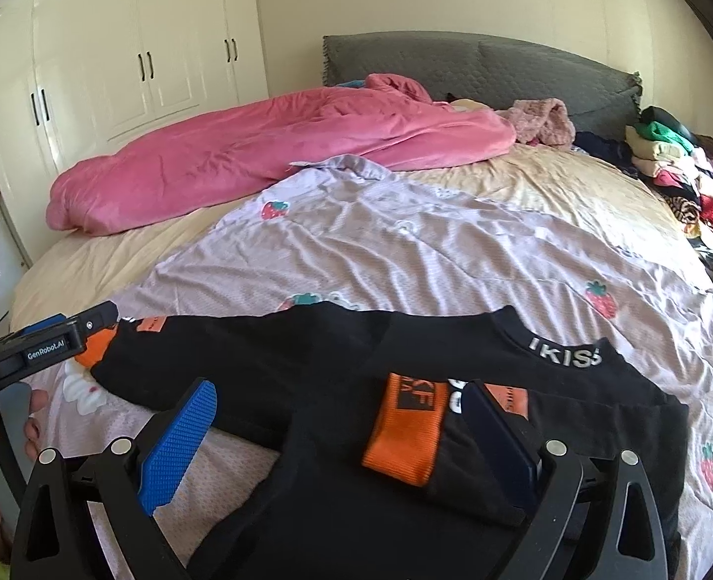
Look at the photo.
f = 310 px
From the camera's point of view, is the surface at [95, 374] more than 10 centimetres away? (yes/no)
yes

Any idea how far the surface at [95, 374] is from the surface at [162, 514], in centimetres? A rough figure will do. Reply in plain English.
The direct distance between the surface at [95, 374] and the surface at [162, 514] works out to 20 centimetres.

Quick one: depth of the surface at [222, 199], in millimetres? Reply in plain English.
The camera sees the surface at [222, 199] at a depth of 674 millimetres.

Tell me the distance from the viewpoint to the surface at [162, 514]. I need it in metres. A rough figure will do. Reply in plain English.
The range from the camera to the surface at [162, 514] is 0.15 metres.

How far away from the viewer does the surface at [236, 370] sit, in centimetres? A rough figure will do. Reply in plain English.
The depth of the surface at [236, 370] is 26 centimetres.

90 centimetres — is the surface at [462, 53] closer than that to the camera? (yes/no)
no

